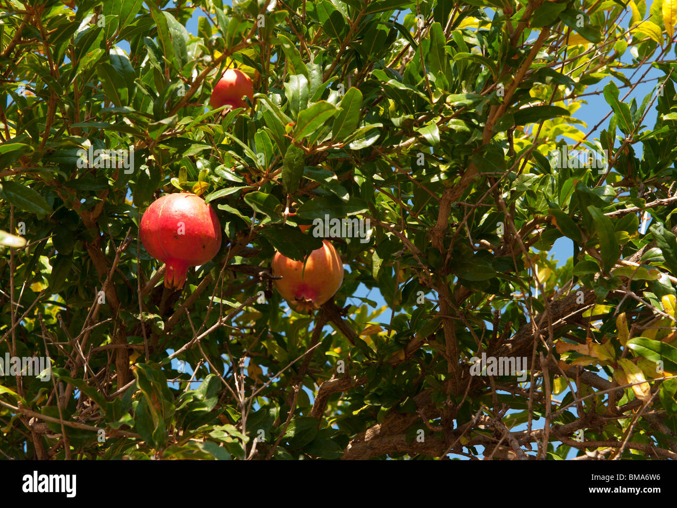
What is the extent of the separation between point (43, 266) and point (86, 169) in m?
1.06

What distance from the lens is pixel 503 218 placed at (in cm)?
235

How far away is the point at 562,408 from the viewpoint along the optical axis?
6.34 feet

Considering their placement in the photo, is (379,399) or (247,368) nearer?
(379,399)

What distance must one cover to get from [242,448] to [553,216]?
3.81 ft

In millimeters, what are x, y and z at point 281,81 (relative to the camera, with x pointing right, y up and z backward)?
(-201, 609, -2331)

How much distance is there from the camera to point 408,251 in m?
2.32

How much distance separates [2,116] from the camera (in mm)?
2226

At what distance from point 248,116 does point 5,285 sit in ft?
4.41

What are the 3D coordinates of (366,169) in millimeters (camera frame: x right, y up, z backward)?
(85, 259, -2041)

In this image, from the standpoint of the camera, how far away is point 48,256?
2.73m

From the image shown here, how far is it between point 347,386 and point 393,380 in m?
0.19

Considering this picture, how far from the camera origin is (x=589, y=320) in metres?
2.24

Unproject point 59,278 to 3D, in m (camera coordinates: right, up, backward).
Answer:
(-0.97, -0.09, -2.32)

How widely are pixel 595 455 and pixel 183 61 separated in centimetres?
150

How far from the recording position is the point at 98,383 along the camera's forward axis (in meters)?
1.96

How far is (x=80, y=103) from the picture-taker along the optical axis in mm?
2144

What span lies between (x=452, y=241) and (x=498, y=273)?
0.25 metres

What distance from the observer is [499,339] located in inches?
93.1
